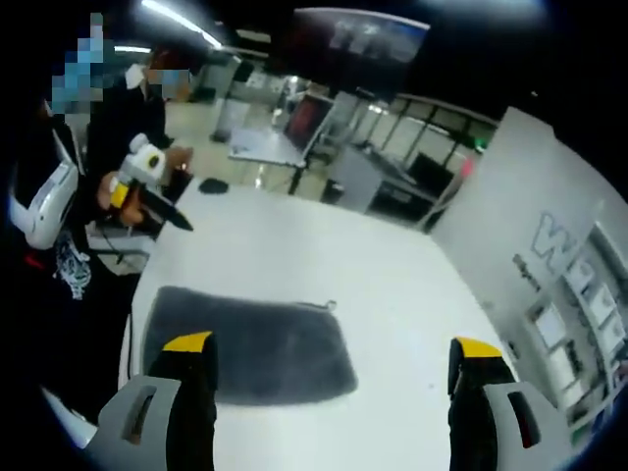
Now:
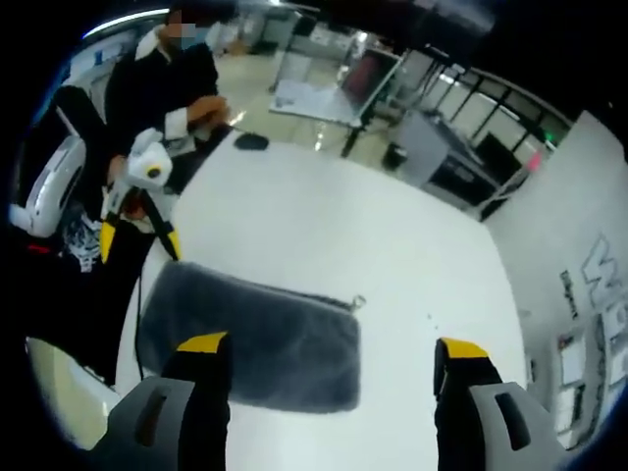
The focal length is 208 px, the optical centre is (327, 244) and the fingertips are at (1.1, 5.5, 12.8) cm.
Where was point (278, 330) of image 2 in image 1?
[267, 332]
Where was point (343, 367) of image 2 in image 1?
[333, 355]
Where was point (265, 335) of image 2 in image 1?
[259, 337]
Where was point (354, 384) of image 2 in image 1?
[348, 368]
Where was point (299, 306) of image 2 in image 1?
[282, 311]
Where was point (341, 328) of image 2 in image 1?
[323, 322]
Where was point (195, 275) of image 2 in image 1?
[187, 294]
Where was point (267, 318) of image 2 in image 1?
[255, 324]
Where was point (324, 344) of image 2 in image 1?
[310, 338]
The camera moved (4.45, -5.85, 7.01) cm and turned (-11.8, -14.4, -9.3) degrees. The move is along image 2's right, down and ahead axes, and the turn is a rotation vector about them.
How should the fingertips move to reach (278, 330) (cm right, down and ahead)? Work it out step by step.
In image 1: (267, 332)
Lens distortion: small
Corrected for the turn = (267, 332) rotated by (11.8, 14.4, 9.3) degrees = (314, 277)
Shift in y = 277 − 330 = -53 px
Pixels from centre = 277 − 244 = 33 px
Depth = (focal length × move down − pixels from centre × move ahead) ÷ shift = (208 × (-5.85) − 33 × 7.01) ÷ (-53) = (-1216.8 − 231.33) ÷ (-53) = -1448.13 ÷ (-53) = 27.3 cm
Right of the camera ≈ -7.1 cm
Down from the camera ≈ 12.2 cm
From the fingertips = (right, down, depth) − fingertips = (-7.1, 12.2, 27.3) − (1.1, 5.5, 12.8) = (-8.2, 6.7, 14.5) cm
Between the fingers? no
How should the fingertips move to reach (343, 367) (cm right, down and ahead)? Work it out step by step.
In image 1: (333, 355)
Lens distortion: too large to triangulate
Depth ≈ 27.2 cm
Right of the camera ≈ 2.4 cm
Down from the camera ≈ 18.3 cm
From the fingertips = (right, down, depth) − fingertips = (2.4, 18.3, 27.2) − (1.1, 5.5, 12.8) = (1.3, 12.8, 14.4) cm
Between the fingers? no
